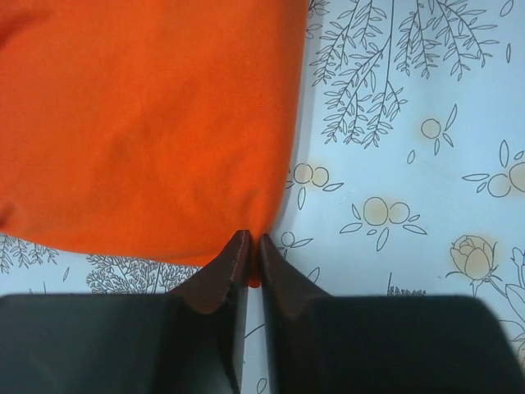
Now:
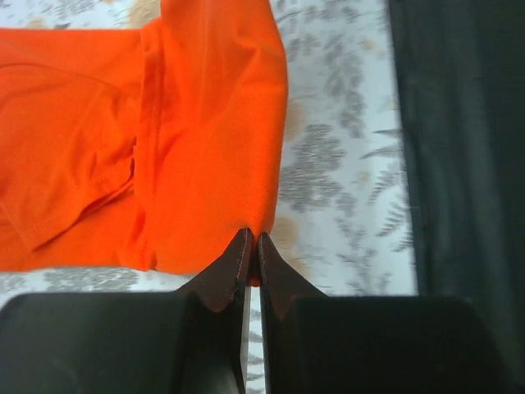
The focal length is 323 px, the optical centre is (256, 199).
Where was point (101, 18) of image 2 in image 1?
out of view
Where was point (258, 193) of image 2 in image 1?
moved
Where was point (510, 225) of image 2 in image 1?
out of view
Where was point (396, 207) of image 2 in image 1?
out of view
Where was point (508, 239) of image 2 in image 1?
out of view
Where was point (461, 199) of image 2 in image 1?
out of view
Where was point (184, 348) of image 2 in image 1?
on the gripper
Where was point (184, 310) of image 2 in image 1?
on the gripper
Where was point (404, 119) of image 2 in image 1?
out of view
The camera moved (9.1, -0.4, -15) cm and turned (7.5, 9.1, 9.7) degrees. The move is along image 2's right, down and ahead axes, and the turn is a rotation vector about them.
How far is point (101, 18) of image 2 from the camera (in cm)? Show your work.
Same point in image 1: out of view, so can't triangulate
Depth ≈ 32.8 cm
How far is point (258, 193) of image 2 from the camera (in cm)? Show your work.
Same point in image 1: it moved, so can't triangulate
Depth ≈ 14.5 cm
